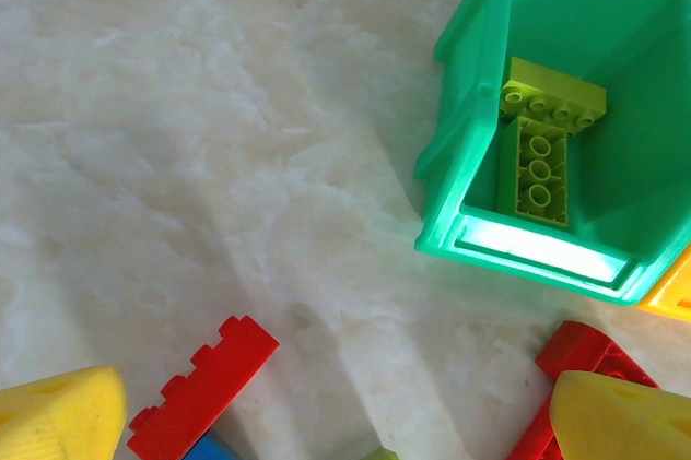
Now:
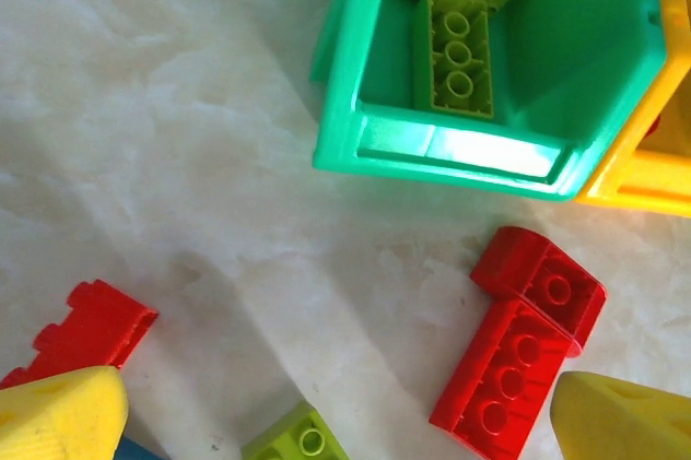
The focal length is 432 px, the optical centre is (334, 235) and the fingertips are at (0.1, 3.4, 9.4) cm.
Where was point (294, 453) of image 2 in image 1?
out of view
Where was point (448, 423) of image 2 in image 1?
out of view
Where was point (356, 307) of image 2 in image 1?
[433, 372]
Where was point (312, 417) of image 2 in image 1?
out of view
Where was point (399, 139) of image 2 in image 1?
[489, 236]
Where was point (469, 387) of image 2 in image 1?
out of view
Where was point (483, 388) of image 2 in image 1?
out of view
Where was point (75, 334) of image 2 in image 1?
[225, 357]
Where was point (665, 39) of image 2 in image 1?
out of view
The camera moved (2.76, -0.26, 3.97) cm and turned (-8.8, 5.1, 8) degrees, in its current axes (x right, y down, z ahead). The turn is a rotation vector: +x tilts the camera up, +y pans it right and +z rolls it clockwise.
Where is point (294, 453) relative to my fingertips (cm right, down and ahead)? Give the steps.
Match in image 1: out of view, so can't triangulate
Depth ≈ 15.3 cm
Right of the camera = (x − centre x) × depth ÷ focal length = (294 − 334) × 15.3 ÷ 432 = -1.4 cm
Down from the camera = (y − centre y) × depth ÷ focal length = (453 − 235) × 15.3 ÷ 432 = 7.7 cm
Offset = (right, down, depth) − fingertips = (-1.4, 7.7, 15.3) − (0.1, 3.4, 9.4) = (-1.5, 4.3, 5.9) cm
Would closing now pinch that exact spot? no
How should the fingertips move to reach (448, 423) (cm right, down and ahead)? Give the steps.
Match in image 1: out of view, so can't triangulate
Depth ≈ 16.9 cm
Right of the camera = (x − centre x) × depth ÷ focal length = (448 − 334) × 16.9 ÷ 432 = 4.5 cm
Down from the camera = (y − centre y) × depth ÷ focal length = (423 − 235) × 16.9 ÷ 432 = 7.4 cm
Offset = (right, down, depth) − fingertips = (4.5, 7.4, 16.9) − (0.1, 3.4, 9.4) = (4.4, 4.0, 7.5) cm
Would closing now pinch that exact spot? no
